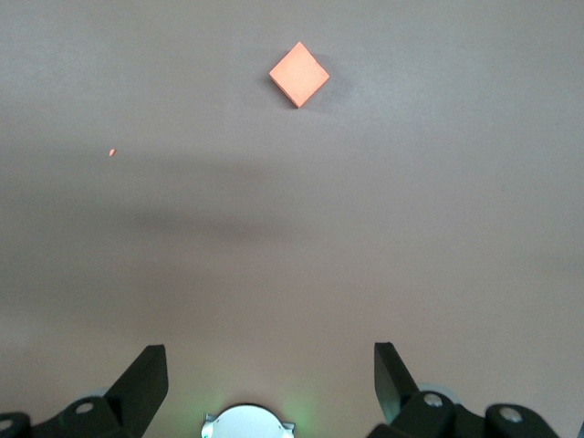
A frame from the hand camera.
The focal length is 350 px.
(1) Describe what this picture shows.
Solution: A robot gripper's black fingers and a rounded white part reach in from the bottom edge, facing a plain grey surface with an orange, square-looking object and a tiny orange speck on it.
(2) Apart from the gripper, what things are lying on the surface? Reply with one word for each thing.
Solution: Square, speck
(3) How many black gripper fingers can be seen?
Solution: There are two black gripper fingers.
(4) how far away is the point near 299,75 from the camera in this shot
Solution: 19.8 inches
